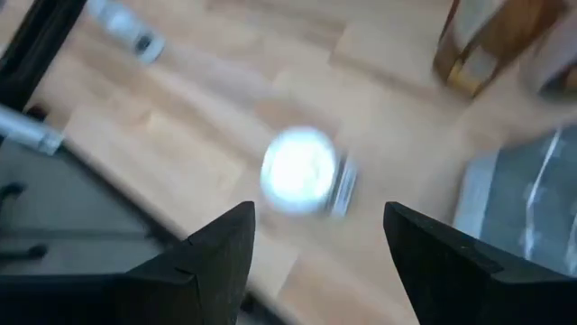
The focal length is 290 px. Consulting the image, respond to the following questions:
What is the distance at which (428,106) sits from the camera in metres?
0.263

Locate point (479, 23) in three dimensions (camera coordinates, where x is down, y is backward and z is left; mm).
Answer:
(-95, -194, -124)

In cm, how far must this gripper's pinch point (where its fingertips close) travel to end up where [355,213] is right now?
16.4

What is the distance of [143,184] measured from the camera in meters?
0.341

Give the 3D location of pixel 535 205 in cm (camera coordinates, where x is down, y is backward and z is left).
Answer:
(3.0, -21.4, -17.8)

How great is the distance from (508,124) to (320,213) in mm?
176

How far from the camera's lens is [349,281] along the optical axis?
256mm

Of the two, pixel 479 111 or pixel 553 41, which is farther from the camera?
pixel 479 111

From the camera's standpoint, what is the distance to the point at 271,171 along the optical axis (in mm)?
176

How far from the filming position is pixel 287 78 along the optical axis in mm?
310

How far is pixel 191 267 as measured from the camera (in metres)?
0.060

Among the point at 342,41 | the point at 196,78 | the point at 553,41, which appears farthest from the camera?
the point at 196,78

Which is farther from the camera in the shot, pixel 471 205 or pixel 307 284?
pixel 307 284

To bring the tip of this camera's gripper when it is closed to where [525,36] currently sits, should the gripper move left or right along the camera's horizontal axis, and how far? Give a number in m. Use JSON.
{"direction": "right", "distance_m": 0.121}

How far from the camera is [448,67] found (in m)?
0.241

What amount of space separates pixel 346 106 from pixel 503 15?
5.43 inches

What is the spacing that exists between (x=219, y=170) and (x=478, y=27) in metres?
0.257

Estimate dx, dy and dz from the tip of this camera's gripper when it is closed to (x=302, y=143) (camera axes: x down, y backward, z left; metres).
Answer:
(-0.031, -0.067, 0.006)

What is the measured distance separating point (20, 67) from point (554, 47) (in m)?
0.633

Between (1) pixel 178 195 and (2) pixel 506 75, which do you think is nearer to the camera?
(2) pixel 506 75

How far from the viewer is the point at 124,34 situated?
0.336 m

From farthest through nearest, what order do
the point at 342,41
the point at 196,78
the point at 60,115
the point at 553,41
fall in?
1. the point at 60,115
2. the point at 196,78
3. the point at 342,41
4. the point at 553,41

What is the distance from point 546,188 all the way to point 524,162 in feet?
0.079

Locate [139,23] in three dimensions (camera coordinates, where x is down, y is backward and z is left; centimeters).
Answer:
(-19.1, -39.1, 21.0)

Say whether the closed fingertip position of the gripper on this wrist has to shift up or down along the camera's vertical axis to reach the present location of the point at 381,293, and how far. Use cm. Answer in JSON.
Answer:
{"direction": "down", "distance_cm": 9.1}

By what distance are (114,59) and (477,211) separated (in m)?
0.461

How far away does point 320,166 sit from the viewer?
169 millimetres
